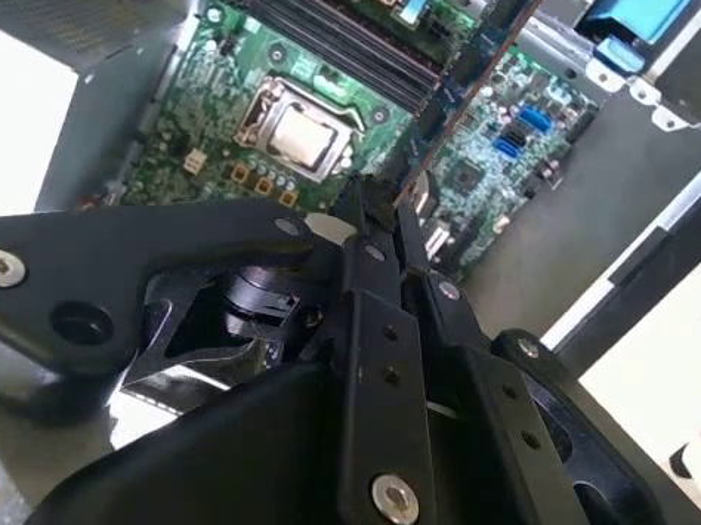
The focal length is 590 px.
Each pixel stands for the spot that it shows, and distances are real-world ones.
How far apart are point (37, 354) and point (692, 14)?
243 mm

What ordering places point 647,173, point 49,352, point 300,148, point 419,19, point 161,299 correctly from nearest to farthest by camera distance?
point 49,352, point 161,299, point 647,173, point 419,19, point 300,148

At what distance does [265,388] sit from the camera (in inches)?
3.16

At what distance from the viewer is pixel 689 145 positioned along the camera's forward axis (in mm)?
269

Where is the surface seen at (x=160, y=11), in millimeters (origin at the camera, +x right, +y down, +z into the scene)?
(-113, -149, 342)

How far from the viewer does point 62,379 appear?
6.3cm

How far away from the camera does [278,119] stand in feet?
1.24

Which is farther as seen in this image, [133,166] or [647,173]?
[133,166]

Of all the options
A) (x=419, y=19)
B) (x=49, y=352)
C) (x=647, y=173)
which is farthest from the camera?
(x=419, y=19)

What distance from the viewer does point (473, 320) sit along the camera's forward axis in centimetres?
12.1

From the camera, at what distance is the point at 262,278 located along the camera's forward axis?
10.4 cm

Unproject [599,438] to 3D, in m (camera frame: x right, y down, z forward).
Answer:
(0.041, 0.029, 0.096)

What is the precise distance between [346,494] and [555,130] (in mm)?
361

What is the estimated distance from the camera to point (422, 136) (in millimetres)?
157

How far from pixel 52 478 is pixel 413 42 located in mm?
334

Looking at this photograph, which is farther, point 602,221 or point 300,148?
point 300,148

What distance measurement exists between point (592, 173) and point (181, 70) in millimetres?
263

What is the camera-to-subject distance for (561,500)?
2.87 inches

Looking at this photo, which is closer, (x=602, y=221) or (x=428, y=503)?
(x=428, y=503)

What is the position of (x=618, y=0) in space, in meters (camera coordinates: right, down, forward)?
(0.099, -0.096, 0.209)

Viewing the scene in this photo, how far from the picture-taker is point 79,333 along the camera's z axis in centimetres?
6.9

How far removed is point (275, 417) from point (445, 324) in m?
0.05
